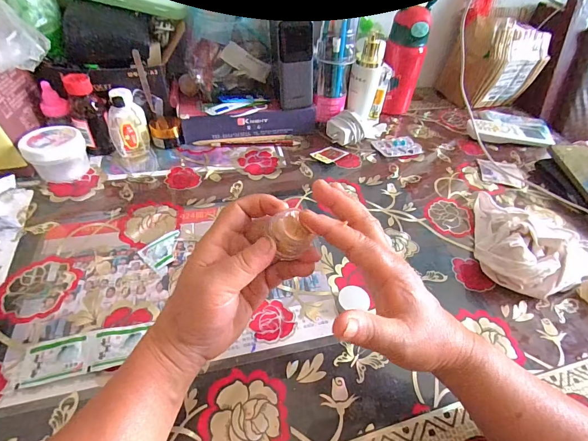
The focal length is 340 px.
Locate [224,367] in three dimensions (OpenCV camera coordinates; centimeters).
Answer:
(-6.2, 13.3, 31.3)

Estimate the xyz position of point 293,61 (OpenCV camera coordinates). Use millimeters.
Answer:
(1, -231, 492)

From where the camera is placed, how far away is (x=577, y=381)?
12.28 inches

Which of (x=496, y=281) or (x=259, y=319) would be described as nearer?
(x=259, y=319)

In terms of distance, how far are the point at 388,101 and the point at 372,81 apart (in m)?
0.092

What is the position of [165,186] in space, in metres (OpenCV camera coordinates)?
(-0.173, -0.046, 0.473)

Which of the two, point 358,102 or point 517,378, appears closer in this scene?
point 517,378

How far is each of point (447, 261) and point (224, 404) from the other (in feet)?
0.959

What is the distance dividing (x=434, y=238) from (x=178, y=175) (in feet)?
1.189

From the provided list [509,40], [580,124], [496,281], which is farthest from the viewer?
[580,124]

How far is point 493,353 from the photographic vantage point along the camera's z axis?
0.768 ft

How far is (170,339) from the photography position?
22.9 cm

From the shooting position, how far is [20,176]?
47.0 centimetres

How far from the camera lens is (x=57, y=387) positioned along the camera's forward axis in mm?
296

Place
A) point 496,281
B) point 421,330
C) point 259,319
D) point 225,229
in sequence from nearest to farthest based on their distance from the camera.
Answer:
point 421,330 → point 225,229 → point 259,319 → point 496,281

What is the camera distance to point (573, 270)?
14.74 inches

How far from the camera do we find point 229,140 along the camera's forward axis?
0.550m

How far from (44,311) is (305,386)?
0.855ft

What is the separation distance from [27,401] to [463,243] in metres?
0.475

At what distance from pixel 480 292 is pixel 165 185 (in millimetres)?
424

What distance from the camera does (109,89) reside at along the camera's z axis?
0.484m

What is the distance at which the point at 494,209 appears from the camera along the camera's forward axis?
1.450 feet

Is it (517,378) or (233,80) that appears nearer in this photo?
(517,378)
